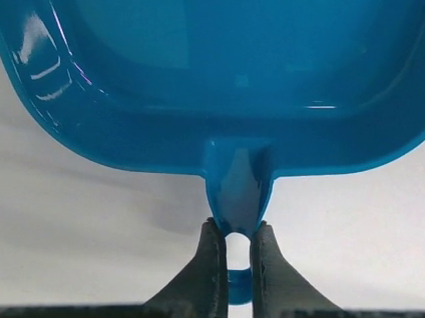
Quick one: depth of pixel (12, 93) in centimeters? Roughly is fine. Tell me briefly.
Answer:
Somewhere near 14 cm.
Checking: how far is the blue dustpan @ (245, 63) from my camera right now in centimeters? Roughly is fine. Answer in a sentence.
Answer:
It's 13 cm away.
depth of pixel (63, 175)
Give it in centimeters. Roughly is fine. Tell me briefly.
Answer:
Looks like 16 cm.
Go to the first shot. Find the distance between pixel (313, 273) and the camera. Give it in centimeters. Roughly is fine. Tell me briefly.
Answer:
Roughly 20 cm.
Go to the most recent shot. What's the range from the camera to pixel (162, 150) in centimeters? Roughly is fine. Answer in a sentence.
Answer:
The depth is 13 cm.
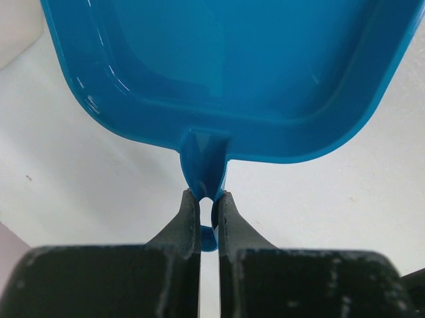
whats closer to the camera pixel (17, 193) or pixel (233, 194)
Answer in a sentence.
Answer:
Pixel (233, 194) is closer.
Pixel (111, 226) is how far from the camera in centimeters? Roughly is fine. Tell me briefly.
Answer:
Maybe 29 cm.
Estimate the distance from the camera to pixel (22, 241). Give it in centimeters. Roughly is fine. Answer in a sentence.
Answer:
The depth is 34 cm.
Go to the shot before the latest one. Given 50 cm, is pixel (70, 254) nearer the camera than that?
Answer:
yes
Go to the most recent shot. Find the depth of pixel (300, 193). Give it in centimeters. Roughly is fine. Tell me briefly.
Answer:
Approximately 23 cm.
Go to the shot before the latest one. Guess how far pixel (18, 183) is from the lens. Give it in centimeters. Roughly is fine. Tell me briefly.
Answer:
Approximately 16 cm.
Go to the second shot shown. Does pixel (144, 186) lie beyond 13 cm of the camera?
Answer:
yes
